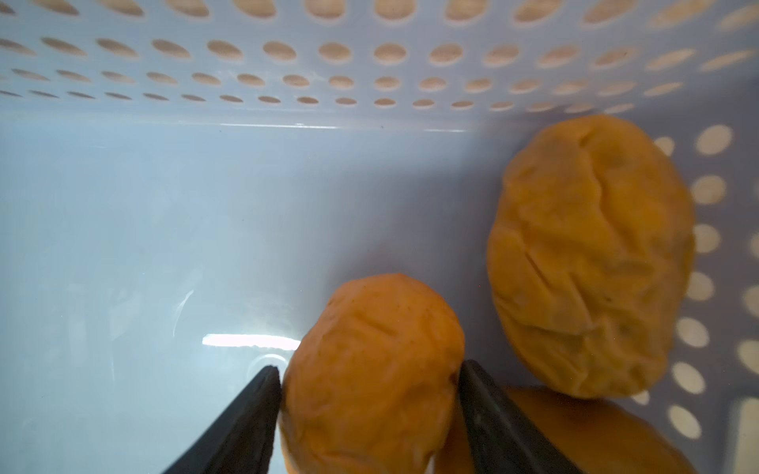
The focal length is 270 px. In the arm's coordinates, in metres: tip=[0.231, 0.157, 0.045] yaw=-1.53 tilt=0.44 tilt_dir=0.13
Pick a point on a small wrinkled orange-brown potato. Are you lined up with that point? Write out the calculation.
Small wrinkled orange-brown potato: at (369, 369)
Spot straight below the gripper: (371, 379)
Error right in the picture ≈ 0.000 m
Error up in the picture ≈ 0.014 m
Picture right, in the arm's axes = (cos(yaw), sin(yaw)) = (cos(-1.53), sin(-1.53)) = (0.041, -0.999)
Picture up, in the arm's axes = (-sin(yaw), cos(yaw)) = (0.999, 0.041)
Move = error right × picture right + error up × picture up = 0.000 × (0.041, -0.999) + 0.014 × (0.999, 0.041) = (0.014, 0.001) m
New position = tip + move = (0.231, 0.157) + (0.014, 0.001) = (0.245, 0.158) m
Distance to move = √(0.014² + 0.001²) = 0.014 m
Lined up (within 0.02 m)? 0.014 < 0.02, so yes
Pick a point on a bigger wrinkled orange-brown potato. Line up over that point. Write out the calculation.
Bigger wrinkled orange-brown potato: at (587, 254)
Spot straight below the gripper: (371, 379)
Error right in the picture ≈ 0.062 m
Error up in the picture ≈ 0.045 m
Picture right, in the arm's axes = (cos(yaw), sin(yaw)) = (cos(-1.53), sin(-1.53)) = (0.041, -0.999)
Picture up, in the arm's axes = (-sin(yaw), cos(yaw)) = (0.999, 0.041)
Move = error right × picture right + error up × picture up = 0.062 × (0.041, -0.999) + 0.045 × (0.999, 0.041) = (0.047, -0.060) m
New position = tip + move = (0.231, 0.157) + (0.047, -0.060) = (0.278, 0.097) m
Distance to move = √(0.047² + (-0.060)²) = 0.076 m
Lined up before the move (within 0.02 m)? 0.076 ≥ 0.02, so no
